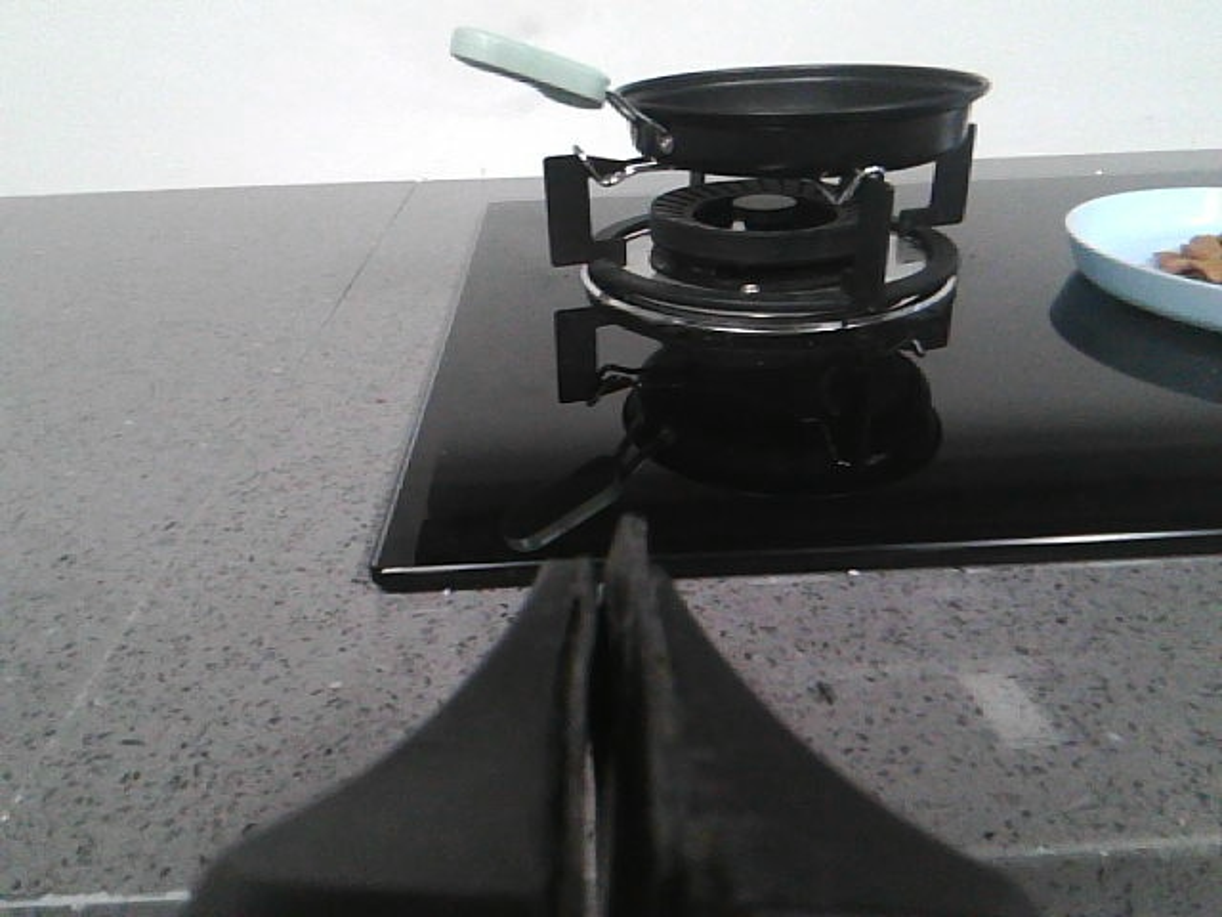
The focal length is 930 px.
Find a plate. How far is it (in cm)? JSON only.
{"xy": [1117, 230], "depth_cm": 46.5}
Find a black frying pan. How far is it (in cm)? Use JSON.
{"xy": [795, 142], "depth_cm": 36.3}
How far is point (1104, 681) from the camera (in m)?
0.21
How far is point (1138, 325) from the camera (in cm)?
38.8
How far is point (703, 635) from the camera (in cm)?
9.9
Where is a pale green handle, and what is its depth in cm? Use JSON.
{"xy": [569, 81], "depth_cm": 36.8}
